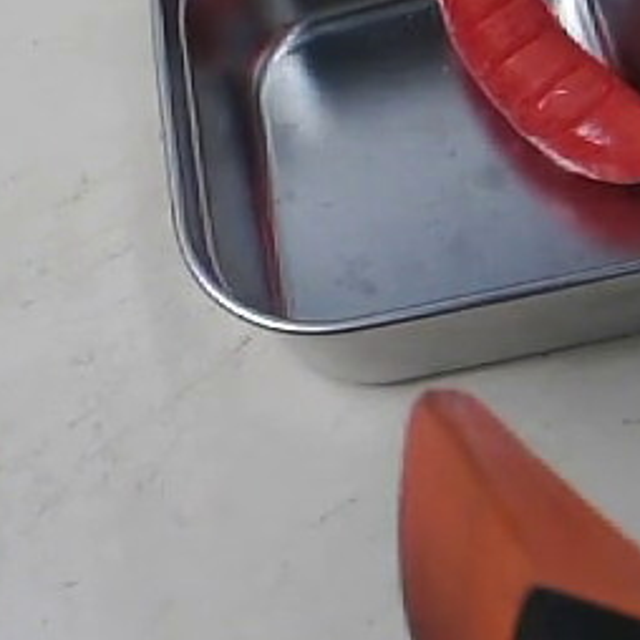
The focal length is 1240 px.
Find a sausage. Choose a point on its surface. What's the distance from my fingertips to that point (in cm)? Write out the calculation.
Where the fingertips would meet: at (192, 491), depth ≈ 12.0 cm
Sausage: at (550, 61), depth ≈ 33.4 cm
Forward = object depth - fingertip depth = 33.4 - 12.0 = 21.4 cm
Right of the fingertips ≈ 9.9 cm
Down from the fingertips ≈ -5.8 cm
Straight-line distance = √(forward² + right² + down²) = √(21.4² + 9.9² + (-5.8)²) = 24.3 cm
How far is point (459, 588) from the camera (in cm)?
9.9
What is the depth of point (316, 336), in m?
0.284
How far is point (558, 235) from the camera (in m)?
0.339
